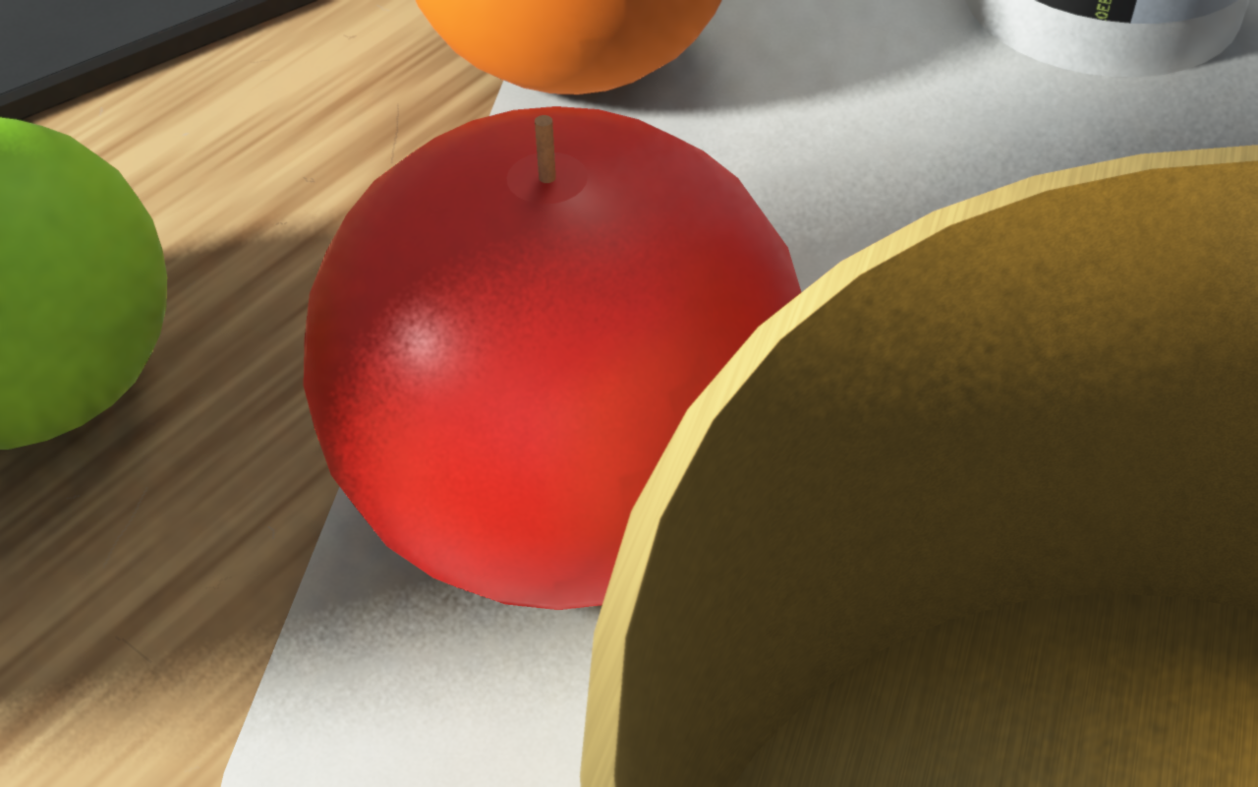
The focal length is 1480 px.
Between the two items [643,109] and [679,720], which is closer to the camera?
[679,720]

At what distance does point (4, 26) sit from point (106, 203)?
130 mm

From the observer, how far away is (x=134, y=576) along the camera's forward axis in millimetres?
261

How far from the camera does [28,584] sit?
260mm

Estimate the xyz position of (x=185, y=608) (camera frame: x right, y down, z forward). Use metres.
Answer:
(-0.077, 0.037, 0.256)

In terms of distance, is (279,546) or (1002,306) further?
(279,546)

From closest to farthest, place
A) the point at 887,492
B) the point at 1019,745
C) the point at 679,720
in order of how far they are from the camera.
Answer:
the point at 679,720 → the point at 887,492 → the point at 1019,745

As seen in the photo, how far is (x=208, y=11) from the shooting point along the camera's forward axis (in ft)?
1.19

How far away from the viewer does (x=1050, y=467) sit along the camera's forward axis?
0.22 meters

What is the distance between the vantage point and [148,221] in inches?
10.74

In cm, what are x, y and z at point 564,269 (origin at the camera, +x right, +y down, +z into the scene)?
(-0.9, -1.7, 20.5)

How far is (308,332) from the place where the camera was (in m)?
0.23

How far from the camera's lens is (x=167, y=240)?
320 mm

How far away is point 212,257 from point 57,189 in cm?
6.5

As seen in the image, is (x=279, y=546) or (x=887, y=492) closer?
(x=887, y=492)

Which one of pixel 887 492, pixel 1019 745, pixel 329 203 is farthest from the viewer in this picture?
pixel 329 203

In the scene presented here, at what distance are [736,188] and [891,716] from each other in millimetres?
87

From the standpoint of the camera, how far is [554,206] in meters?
0.21

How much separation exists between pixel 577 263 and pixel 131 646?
0.11 meters

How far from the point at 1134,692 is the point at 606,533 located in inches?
3.65

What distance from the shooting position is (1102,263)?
0.638 ft

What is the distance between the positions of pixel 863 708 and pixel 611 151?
96 millimetres

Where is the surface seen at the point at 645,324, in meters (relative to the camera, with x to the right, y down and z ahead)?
(0.002, -0.010, 0.205)
